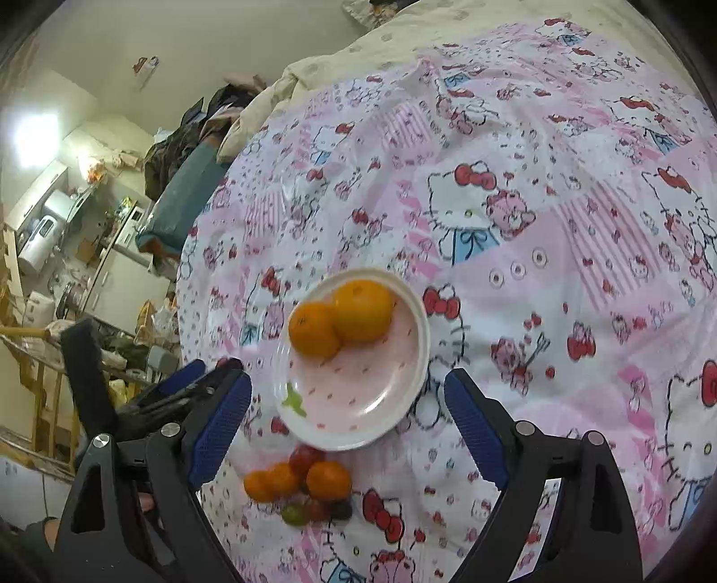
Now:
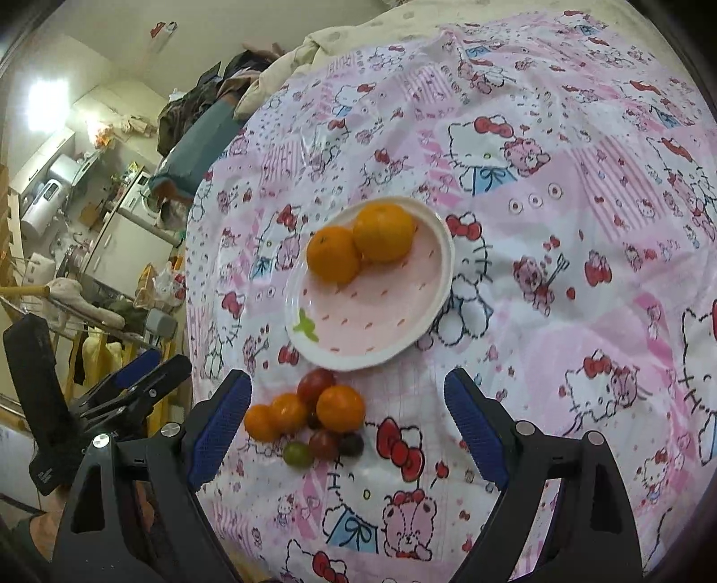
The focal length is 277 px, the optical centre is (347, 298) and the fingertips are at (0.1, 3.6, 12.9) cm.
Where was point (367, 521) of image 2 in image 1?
[357, 572]
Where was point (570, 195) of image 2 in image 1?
[556, 261]
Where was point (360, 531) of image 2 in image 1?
[352, 580]
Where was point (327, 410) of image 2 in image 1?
[316, 483]
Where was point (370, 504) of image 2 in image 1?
[359, 559]
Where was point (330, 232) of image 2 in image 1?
[310, 310]
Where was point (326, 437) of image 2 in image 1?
[317, 503]
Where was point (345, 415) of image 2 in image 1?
[333, 485]
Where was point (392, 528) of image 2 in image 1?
[378, 580]
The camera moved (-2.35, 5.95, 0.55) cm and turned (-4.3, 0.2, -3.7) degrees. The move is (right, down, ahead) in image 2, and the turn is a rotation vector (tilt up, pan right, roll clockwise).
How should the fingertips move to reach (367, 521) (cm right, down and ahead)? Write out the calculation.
Same point in image 1: (357, 572)
Lens distortion: too large to triangulate
Estimated depth: about 17.4 cm
Right of the camera: about 1.7 cm
Down from the camera: about 18.4 cm
Offset = (right, down, depth) - fingertips = (1.7, 18.4, 17.4) - (0.1, 3.6, 12.9) = (1.6, 14.8, 4.5) cm
Between the fingers? no
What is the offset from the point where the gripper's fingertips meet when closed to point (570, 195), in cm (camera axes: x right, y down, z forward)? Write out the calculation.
Same point in image 1: (556, 261)
Lens distortion: too large to triangulate
Estimated depth: about 17.5 cm
Right of the camera: about 20.1 cm
Down from the camera: about -9.3 cm
Offset = (right, down, depth) - fingertips = (20.1, -9.3, 17.5) - (0.1, 3.6, 12.9) = (20.0, -12.9, 4.6) cm
Between the fingers? no
